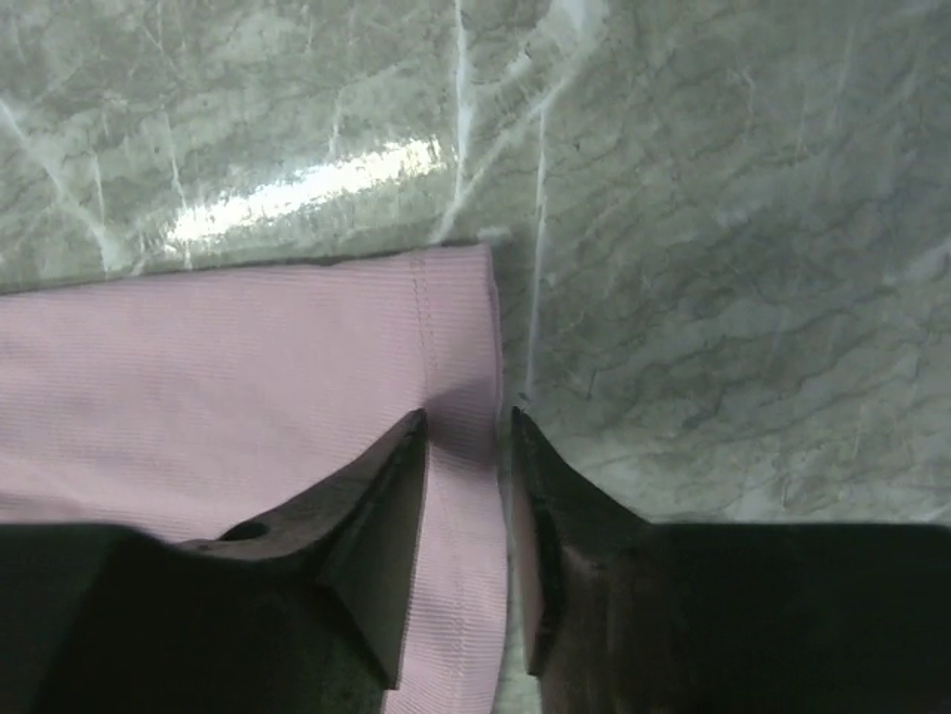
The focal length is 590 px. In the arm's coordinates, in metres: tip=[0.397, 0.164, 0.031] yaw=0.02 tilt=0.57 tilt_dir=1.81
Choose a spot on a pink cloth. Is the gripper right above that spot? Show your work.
Pink cloth: at (176, 402)
Where the gripper would land: (474, 409)
Gap right in the image ≈ -0.091 m
Gap up in the image ≈ -0.003 m
Image right, in the arm's axes = (cos(yaw), sin(yaw)) = (cos(0.02), sin(0.02)) = (1.000, 0.020)
Image up, in the arm's axes = (-sin(yaw), cos(yaw)) = (-0.020, 1.000)
Move = gap right × image right + gap up × image up = -0.091 × (1.000, 0.020) + (-0.003) × (-0.020, 1.000) = (-0.091, -0.005) m
New position = tip + move = (0.397, 0.164) + (-0.091, -0.005) = (0.306, 0.159) m
Distance to move = √((-0.091)² + (-0.005)²) = 0.091 m
Lined up (within 0.02 m)? 0.091 ≥ 0.02, so no
